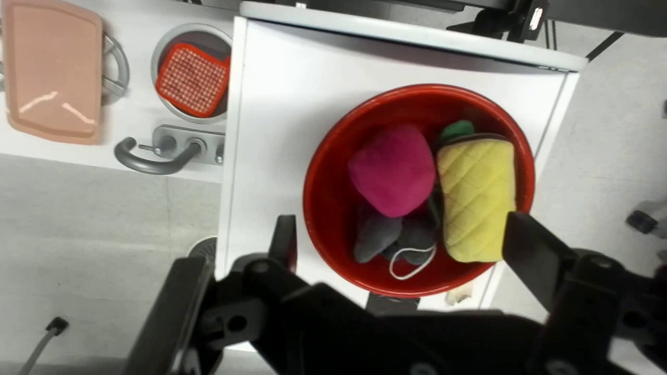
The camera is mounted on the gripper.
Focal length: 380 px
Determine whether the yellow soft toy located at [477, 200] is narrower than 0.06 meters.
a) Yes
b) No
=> a) Yes
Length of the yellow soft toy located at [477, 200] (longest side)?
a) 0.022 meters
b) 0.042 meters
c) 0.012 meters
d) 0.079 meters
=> d) 0.079 meters
